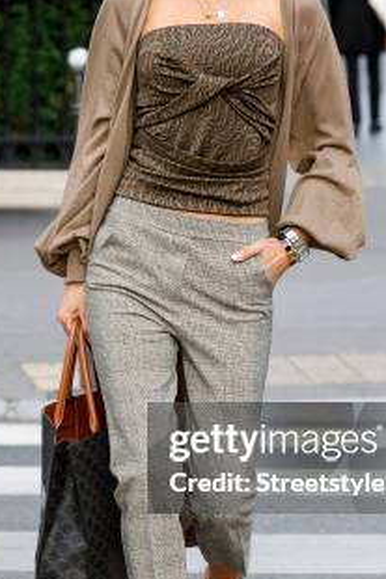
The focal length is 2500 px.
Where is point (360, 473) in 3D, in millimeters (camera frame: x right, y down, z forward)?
(389, 428, 5795)

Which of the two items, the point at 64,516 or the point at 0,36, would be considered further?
the point at 0,36

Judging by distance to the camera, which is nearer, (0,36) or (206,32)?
(206,32)

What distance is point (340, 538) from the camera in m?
7.34

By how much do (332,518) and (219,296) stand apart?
2.70m

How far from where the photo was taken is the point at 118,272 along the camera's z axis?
5.04 meters

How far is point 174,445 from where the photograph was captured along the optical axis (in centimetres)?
502

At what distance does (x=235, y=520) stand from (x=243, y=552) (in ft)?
0.35

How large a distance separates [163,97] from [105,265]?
1.17 feet

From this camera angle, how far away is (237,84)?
503 cm

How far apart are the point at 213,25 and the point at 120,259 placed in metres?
0.51

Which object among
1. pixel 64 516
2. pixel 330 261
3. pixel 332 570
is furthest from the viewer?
pixel 330 261

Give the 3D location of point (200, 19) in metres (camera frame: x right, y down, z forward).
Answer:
(0.02, -0.55, 5.05)

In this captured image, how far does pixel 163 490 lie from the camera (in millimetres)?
5017

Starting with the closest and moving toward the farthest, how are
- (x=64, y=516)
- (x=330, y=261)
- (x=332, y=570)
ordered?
(x=64, y=516)
(x=332, y=570)
(x=330, y=261)

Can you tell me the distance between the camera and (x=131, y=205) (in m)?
5.07

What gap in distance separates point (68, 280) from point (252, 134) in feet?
1.60

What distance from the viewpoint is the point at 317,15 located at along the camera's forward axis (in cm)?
514

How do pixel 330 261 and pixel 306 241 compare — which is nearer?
pixel 306 241

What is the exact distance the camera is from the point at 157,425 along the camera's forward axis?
5.00m

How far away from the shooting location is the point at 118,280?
5.03m

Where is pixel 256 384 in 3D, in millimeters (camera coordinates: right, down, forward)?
(129, 194, 5106)

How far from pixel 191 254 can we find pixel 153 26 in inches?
18.4
